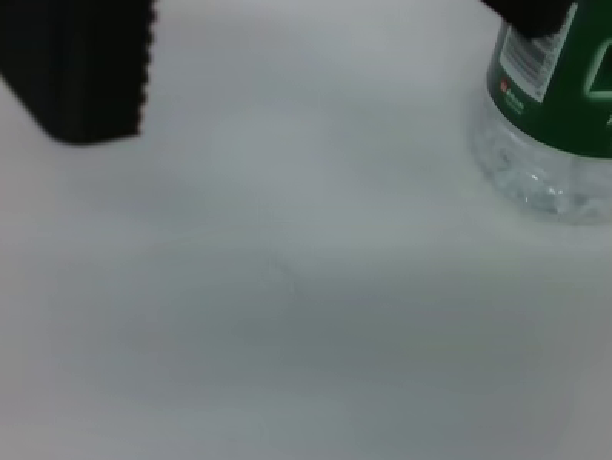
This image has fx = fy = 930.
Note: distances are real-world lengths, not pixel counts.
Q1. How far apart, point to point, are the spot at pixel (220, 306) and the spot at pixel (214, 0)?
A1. Taking depth into account, the spot at pixel (220, 306) and the spot at pixel (214, 0) are 5.7 inches apart.

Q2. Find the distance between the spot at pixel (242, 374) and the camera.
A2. Relative to the camera, the spot at pixel (242, 374) sits at a depth of 9.3 inches.

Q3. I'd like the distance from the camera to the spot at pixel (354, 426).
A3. The spot at pixel (354, 426) lies at roughly 9.0 inches from the camera.

